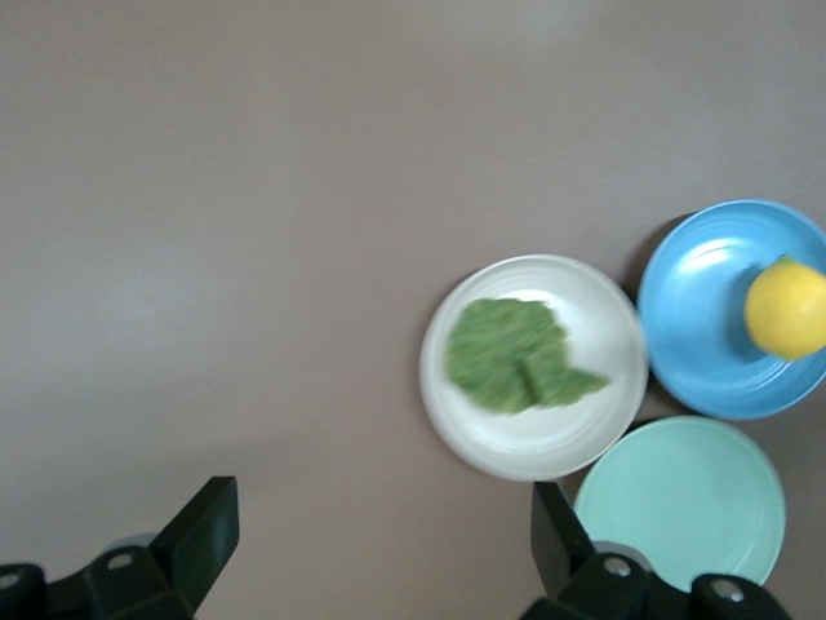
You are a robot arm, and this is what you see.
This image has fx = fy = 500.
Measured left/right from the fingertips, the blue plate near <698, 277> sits 10.8in right.
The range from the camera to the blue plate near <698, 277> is 18.3in.
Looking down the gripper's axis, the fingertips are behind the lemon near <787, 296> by 10.1in.
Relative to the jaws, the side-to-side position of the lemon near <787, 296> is 12.6in right.
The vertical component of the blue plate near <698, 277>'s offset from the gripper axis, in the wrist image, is 2.8in up.
